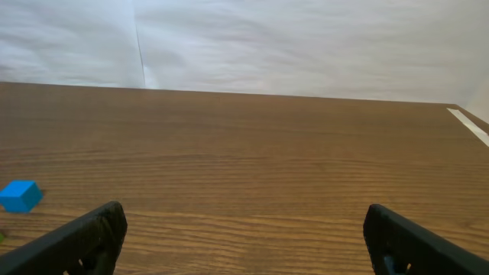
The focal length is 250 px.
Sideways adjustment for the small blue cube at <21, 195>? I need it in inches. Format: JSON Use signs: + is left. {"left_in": 10.3}
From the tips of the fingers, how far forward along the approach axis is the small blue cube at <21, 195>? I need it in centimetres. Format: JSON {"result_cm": 14.6}
